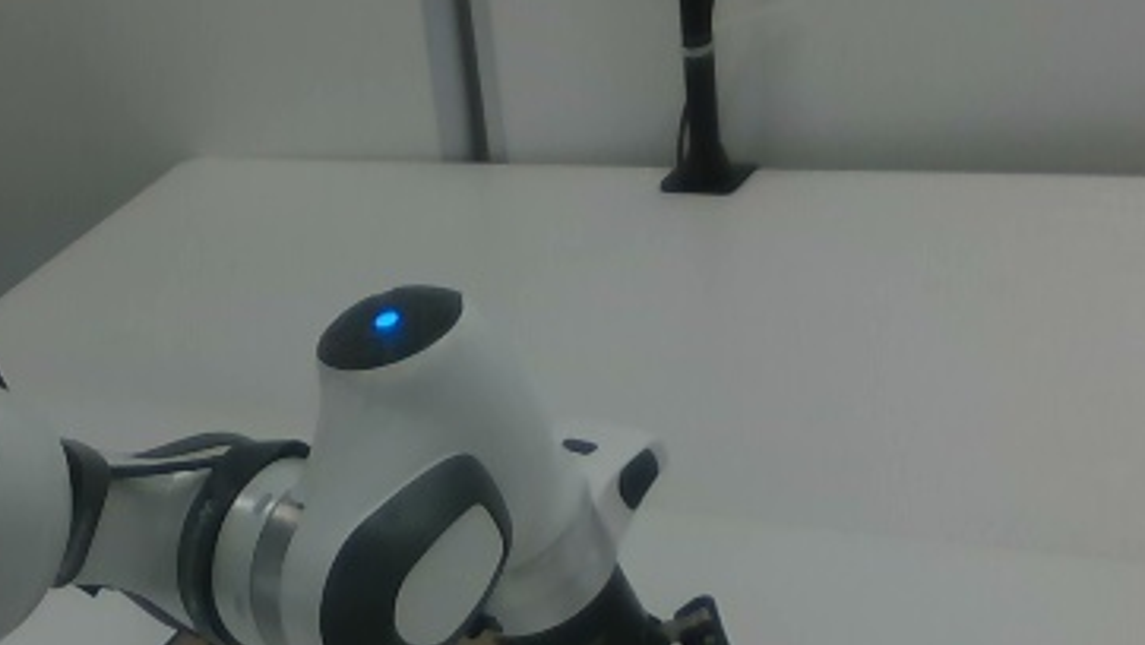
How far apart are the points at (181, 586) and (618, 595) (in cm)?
22.4
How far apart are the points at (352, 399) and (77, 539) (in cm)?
13.6
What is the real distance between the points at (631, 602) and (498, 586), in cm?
9.2
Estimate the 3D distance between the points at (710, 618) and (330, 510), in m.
0.262
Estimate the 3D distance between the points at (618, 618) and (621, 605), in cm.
0.7
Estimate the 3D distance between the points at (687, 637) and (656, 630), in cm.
1.7
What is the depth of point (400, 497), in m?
0.831
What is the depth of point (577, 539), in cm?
91.3
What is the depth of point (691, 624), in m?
0.995
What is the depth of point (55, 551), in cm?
69.7
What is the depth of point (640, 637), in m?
0.978
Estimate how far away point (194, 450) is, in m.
0.913
